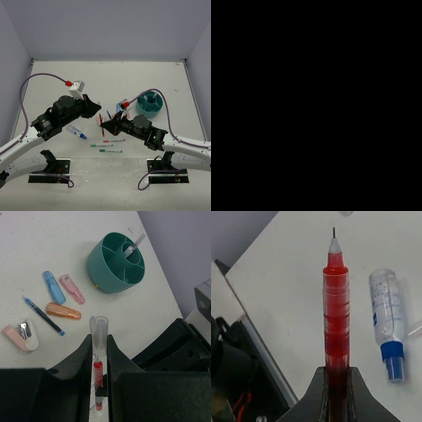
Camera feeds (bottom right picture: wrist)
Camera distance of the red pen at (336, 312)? Close to 12.6 cm.
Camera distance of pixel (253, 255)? Close to 63.5 cm.
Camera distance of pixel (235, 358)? Close to 44.9 cm.
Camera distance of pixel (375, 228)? Close to 47.0 cm.
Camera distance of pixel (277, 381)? Close to 45.4 cm.
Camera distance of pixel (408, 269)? Close to 40.5 cm.
